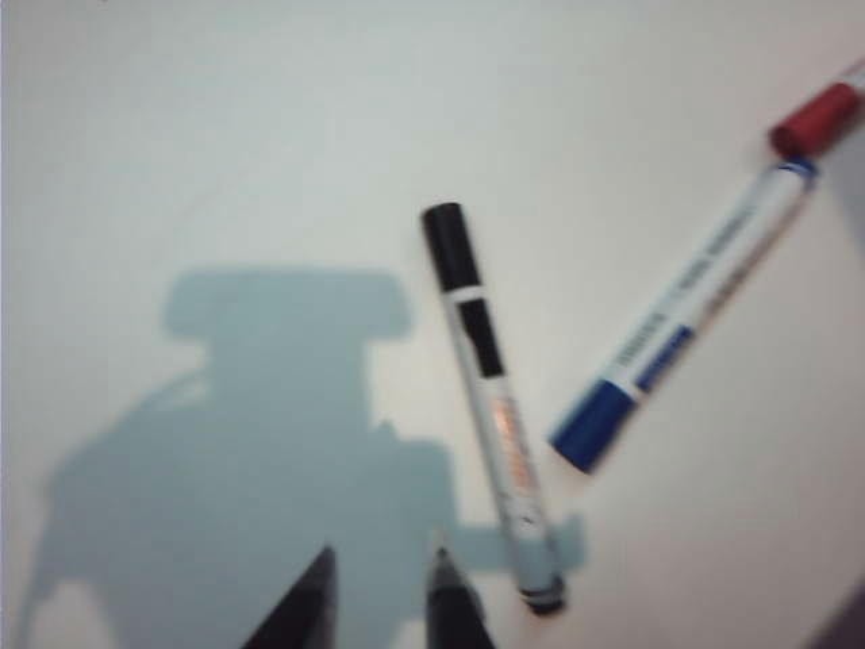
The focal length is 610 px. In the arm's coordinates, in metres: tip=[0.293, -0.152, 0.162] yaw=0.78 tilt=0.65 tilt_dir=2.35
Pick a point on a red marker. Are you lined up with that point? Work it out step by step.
Red marker: pixel (812, 127)
Where the gripper would land if it went straight down: (416, 483)
Error right in the picture ~ 0.146 m
Error up in the picture ~ 0.136 m
Picture right, in the arm's axes = (cos(yaw), sin(yaw)) = (cos(0.78), sin(0.78)) = (0.711, 0.703)
Picture up, in the arm's axes = (-sin(yaw), cos(yaw)) = (-0.703, 0.711)
Move = error right * picture right + error up * picture up = 0.146 * (0.711, 0.703) + 0.136 * (-0.703, 0.711) = (0.008, 0.199) m
Target = tip + move = (0.293, -0.152) + (0.008, 0.199) = (0.301, 0.047) m
Distance to move = sqrt(0.008**2 + 0.199**2) = 0.199 m
Lined up (within 0.02 m)? 0.199 >= 0.02, so no
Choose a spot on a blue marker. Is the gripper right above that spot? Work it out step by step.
Blue marker: pixel (725, 260)
Where the gripper would land if it went straight down: (416, 483)
Error right in the picture ~ 0.111 m
Error up in the picture ~ 0.083 m
Picture right, in the arm's axes = (cos(yaw), sin(yaw)) = (cos(0.78), sin(0.78)) = (0.711, 0.703)
Picture up, in the arm's axes = (-sin(yaw), cos(yaw)) = (-0.703, 0.711)
Move = error right * picture right + error up * picture up = 0.111 * (0.711, 0.703) + 0.083 * (-0.703, 0.711) = (0.021, 0.137) m
Target = tip + move = (0.293, -0.152) + (0.021, 0.137) = (0.314, -0.015) m
Distance to move = sqrt(0.021**2 + 0.137**2) = 0.139 m
Lined up (within 0.02 m)? 0.139 >= 0.02, so no
